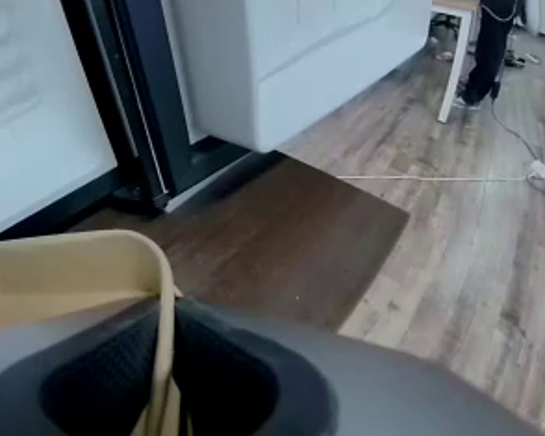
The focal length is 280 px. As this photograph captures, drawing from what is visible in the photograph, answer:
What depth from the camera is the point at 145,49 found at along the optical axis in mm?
116

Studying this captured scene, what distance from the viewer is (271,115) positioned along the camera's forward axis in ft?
0.57

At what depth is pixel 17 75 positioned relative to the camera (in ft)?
0.69

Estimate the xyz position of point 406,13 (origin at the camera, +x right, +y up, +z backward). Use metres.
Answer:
(0.183, 0.234, -0.296)

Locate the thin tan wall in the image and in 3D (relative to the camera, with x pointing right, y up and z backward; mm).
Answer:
[30, 290], at (-125, -46, -114)

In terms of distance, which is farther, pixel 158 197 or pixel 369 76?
pixel 369 76

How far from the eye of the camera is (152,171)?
0.18 metres

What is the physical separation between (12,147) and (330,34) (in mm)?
342

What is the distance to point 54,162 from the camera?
0.581 ft

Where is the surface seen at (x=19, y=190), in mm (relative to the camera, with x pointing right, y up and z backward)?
(-190, 14, -156)

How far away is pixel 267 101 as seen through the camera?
0.19m

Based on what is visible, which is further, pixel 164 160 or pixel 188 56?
pixel 164 160

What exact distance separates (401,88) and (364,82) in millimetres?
2407

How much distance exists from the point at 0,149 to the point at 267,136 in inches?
10.44

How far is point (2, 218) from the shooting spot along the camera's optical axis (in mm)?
139

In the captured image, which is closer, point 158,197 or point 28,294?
point 28,294

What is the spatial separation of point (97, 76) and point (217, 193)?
5.60 inches

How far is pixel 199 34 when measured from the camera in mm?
120
